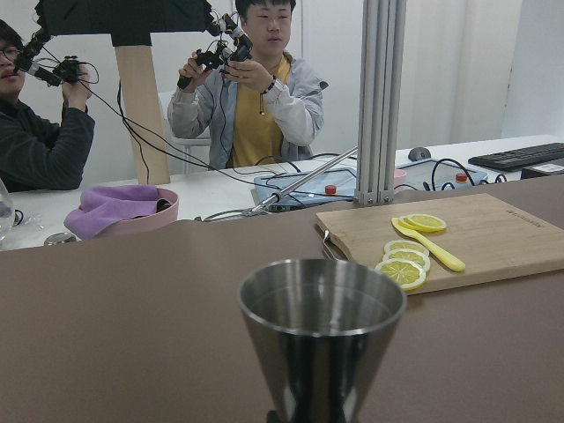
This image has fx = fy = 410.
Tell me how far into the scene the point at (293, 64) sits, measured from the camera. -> 1.499 metres.
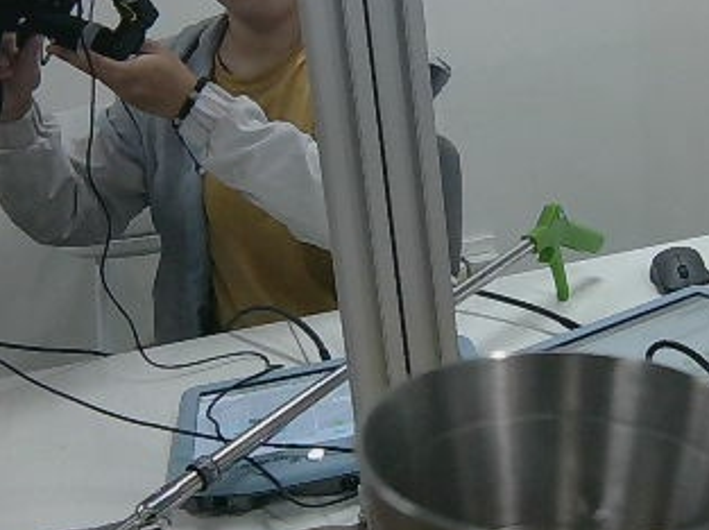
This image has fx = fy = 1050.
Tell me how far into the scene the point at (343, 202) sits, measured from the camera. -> 0.571 metres.
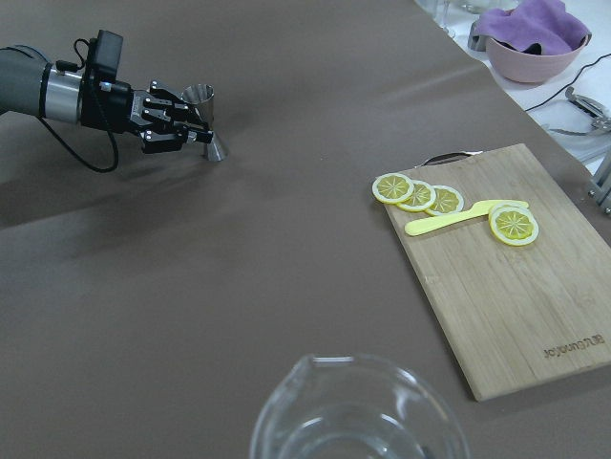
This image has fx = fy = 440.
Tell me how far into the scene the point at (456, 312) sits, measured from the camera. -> 0.510 metres.
